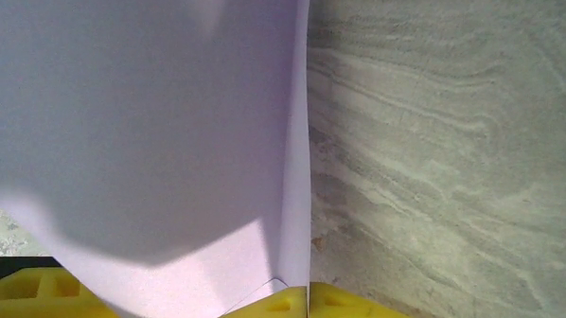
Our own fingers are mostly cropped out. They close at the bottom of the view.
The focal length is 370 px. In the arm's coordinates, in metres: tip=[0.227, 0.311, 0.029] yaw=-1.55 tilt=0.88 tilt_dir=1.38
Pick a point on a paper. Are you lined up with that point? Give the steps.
Paper: at (154, 148)
Going straight down, the gripper lands at: (345, 282)
Error right in the image ≈ -0.041 m
Error up in the image ≈ 0.036 m
Image right, in the arm's axes = (cos(yaw), sin(yaw)) = (cos(-1.55), sin(-1.55)) = (0.021, -1.000)
Image up, in the arm's axes = (-sin(yaw), cos(yaw)) = (1.000, 0.021)
Move = error right × image right + error up × image up = -0.041 × (0.021, -1.000) + 0.036 × (1.000, 0.021) = (0.035, 0.042) m
Target = tip + move = (0.227, 0.311) + (0.035, 0.042) = (0.262, 0.353) m
Distance to move = √(0.035² + 0.042²) = 0.055 m
Lined up (within 0.02 m)? 0.055 ≥ 0.02, so no
